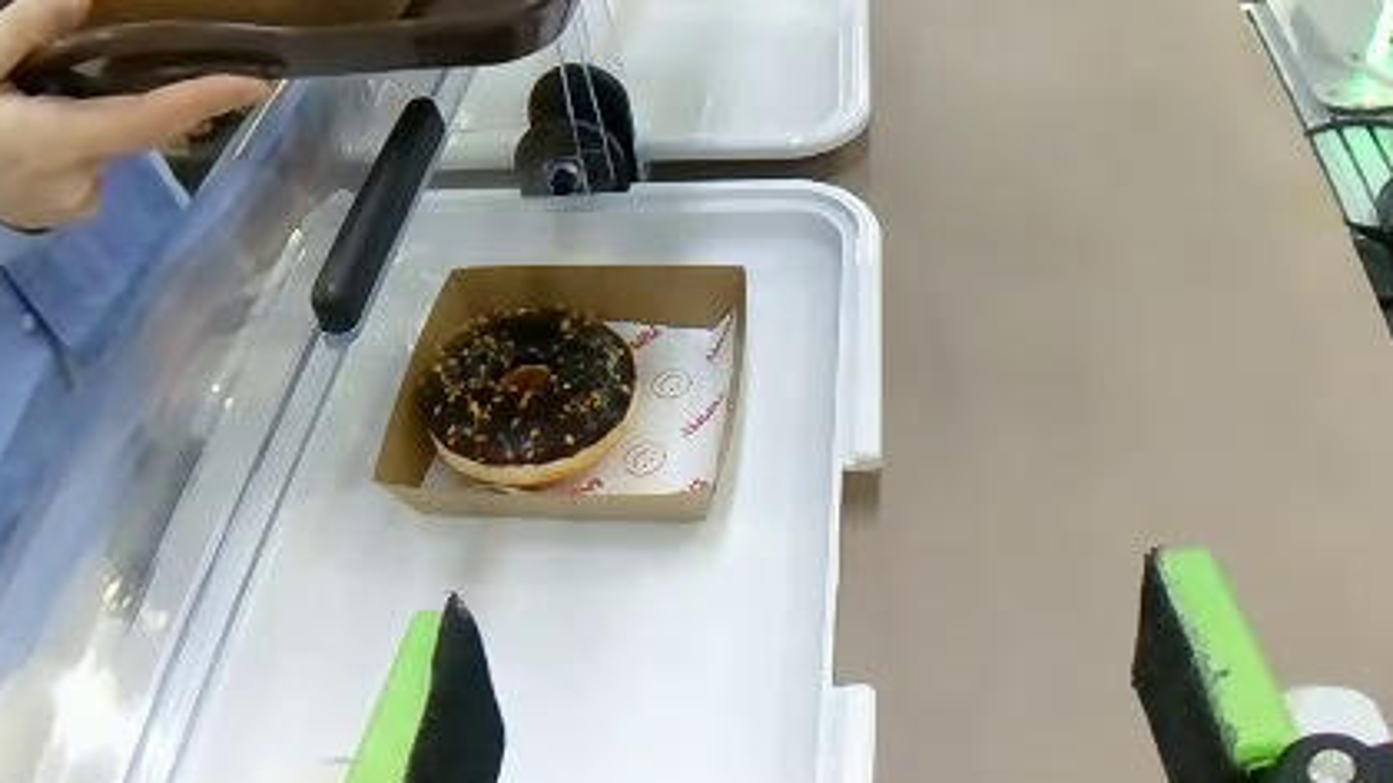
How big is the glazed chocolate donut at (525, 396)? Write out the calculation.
Actual span ≈ 9.1 cm
Edges: (419, 398), (631, 398)
Apparent span = 631 − 419 = 212 px
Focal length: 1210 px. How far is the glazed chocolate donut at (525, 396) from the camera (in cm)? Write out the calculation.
Depth = focal length × actual span ÷ apparent span = 1210 × 9.1 ÷ 212 = 51.9 cm
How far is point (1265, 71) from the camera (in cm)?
68.2
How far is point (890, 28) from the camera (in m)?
0.757
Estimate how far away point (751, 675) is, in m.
0.419
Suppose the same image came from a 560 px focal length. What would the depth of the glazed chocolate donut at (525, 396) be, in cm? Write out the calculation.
Depth = focal length × actual span ÷ apparent span = 560 × 9.1 ÷ 212 = 24.0 cm
